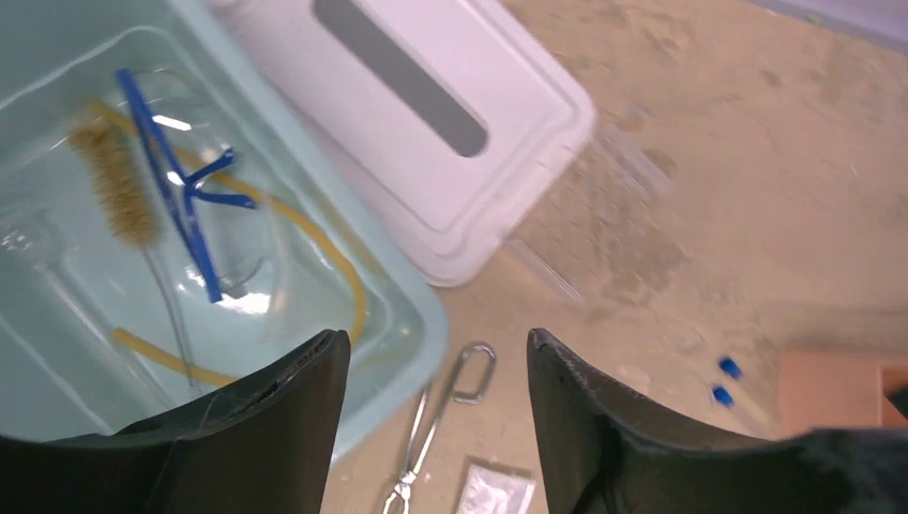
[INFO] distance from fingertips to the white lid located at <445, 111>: 26 cm
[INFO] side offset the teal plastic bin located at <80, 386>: left: 23 cm
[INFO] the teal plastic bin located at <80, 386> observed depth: 29 cm
